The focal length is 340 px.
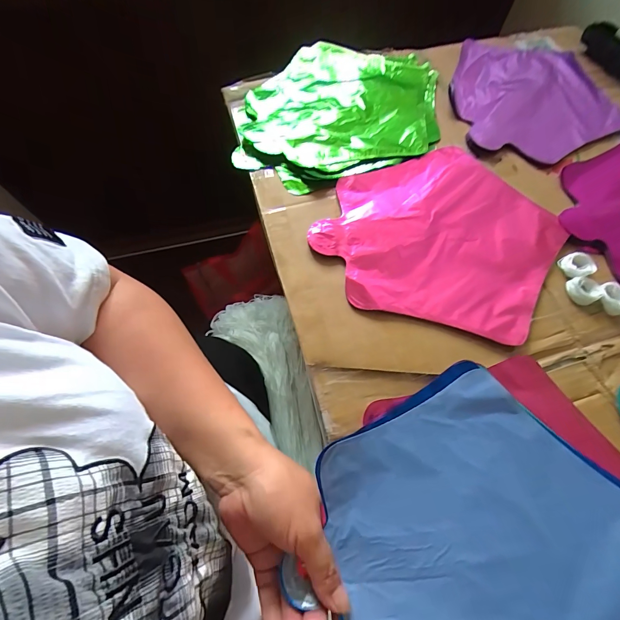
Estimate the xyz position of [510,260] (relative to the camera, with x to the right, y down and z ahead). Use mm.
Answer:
(209, -51, 351)

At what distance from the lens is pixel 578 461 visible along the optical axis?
26.8cm

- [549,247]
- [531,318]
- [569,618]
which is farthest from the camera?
[549,247]

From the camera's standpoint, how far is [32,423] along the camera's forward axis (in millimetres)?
154

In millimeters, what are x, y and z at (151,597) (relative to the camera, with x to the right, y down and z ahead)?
(-76, 137, 161)

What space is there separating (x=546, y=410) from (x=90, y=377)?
13.58 inches

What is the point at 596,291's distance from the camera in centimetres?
33.1

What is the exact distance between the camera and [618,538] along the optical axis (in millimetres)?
245

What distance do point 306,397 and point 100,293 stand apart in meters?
0.342

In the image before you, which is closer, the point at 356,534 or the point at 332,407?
the point at 356,534

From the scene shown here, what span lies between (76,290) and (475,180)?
0.415 m

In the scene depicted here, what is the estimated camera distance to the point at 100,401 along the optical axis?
183 mm

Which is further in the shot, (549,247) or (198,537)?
(549,247)

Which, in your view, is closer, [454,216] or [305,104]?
[454,216]

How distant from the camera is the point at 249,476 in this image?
237mm

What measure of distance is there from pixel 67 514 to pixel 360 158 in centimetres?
41.8

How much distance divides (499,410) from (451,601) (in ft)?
0.467

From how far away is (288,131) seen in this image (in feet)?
1.402

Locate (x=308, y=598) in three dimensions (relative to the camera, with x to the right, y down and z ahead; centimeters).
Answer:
(-0.1, 20.1, 23.4)

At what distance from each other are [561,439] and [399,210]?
10.15 inches

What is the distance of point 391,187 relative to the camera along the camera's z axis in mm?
388

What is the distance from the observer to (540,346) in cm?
31.4

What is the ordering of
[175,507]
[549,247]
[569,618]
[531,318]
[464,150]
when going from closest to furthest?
[175,507]
[569,618]
[531,318]
[549,247]
[464,150]
